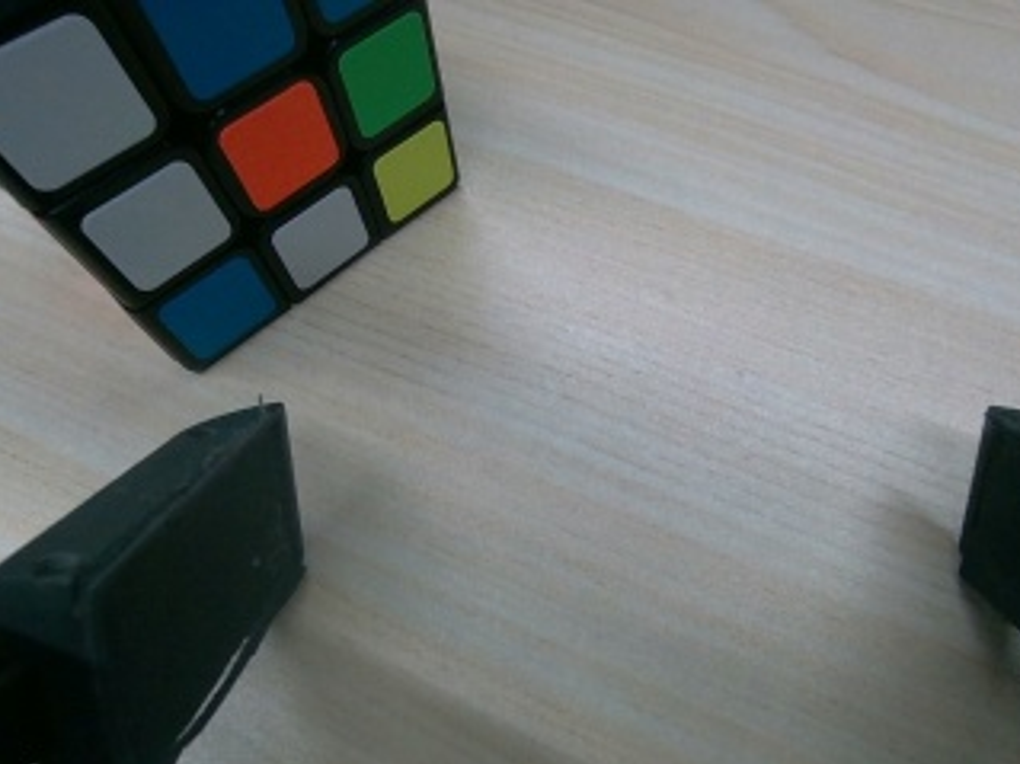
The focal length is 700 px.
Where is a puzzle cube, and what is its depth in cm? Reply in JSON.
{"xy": [196, 145], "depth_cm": 8.4}
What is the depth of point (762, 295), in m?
0.116
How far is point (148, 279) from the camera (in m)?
0.090
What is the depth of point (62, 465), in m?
0.102
